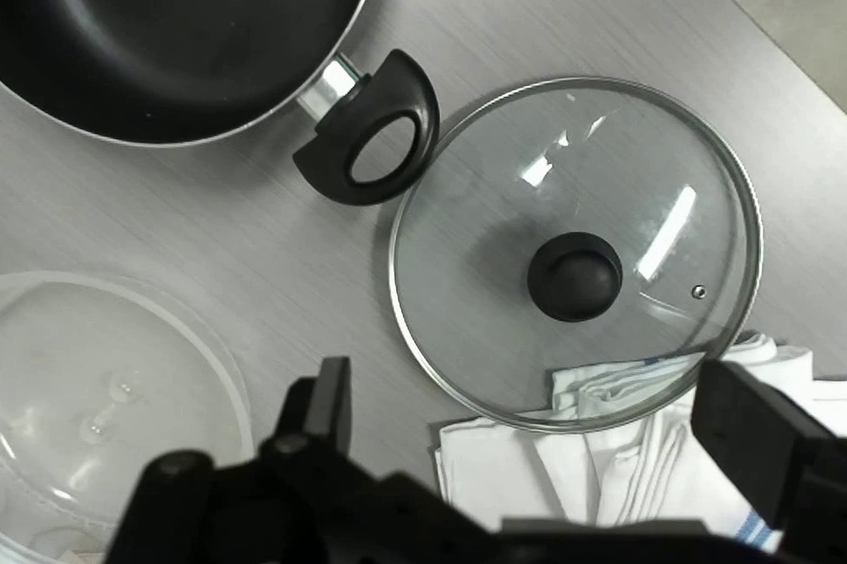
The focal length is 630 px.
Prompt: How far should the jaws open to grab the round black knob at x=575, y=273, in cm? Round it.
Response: Around 6 cm.

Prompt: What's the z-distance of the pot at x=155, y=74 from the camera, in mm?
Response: Around 417 mm.

